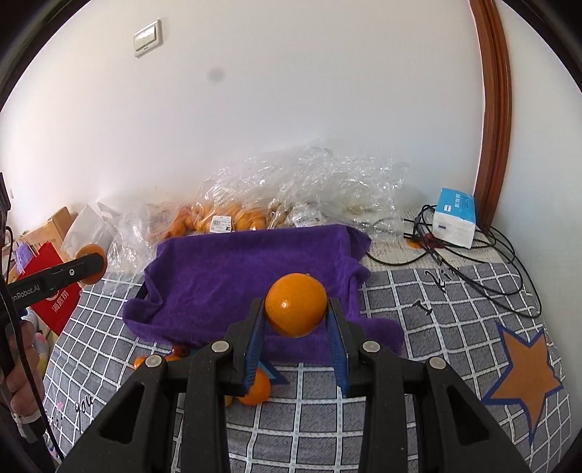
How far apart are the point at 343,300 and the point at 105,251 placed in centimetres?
68.0

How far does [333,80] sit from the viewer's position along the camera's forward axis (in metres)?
0.35

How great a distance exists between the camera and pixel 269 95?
0.38 m

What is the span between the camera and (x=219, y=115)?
410mm

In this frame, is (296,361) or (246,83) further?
(246,83)

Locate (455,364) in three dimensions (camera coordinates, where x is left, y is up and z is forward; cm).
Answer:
(-18.7, -13.6, 18.5)

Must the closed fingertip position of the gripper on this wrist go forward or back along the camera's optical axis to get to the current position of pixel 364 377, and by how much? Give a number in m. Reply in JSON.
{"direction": "back", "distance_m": 0.066}

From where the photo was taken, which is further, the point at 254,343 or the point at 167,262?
the point at 167,262

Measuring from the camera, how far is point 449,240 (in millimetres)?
354

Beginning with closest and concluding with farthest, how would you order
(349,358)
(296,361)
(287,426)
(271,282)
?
1. (349,358)
2. (287,426)
3. (296,361)
4. (271,282)

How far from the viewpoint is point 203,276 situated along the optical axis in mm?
354

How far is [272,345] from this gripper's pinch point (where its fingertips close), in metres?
0.12

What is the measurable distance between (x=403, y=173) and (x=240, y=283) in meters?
0.36

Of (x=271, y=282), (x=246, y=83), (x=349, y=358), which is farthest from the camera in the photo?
(x=246, y=83)

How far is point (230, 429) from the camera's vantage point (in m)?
0.17

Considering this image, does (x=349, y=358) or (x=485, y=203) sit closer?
(x=349, y=358)

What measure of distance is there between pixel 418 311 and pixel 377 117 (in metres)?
0.38

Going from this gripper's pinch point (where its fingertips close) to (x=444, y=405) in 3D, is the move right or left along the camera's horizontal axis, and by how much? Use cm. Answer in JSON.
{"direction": "right", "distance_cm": 4.2}

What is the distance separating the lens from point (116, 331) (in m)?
0.27

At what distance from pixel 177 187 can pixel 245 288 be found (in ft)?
1.23

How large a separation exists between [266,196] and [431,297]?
360 millimetres

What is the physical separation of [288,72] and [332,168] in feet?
0.74

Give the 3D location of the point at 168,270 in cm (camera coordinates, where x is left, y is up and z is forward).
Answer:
(23.0, -4.2, 36.1)

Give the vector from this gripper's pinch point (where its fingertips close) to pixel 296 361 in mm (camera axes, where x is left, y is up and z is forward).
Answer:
(0, -92, 102)

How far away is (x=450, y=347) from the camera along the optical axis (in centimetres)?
20.4

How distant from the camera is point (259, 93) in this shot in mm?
380

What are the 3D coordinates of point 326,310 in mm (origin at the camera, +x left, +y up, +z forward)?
(-16, -32, 111)
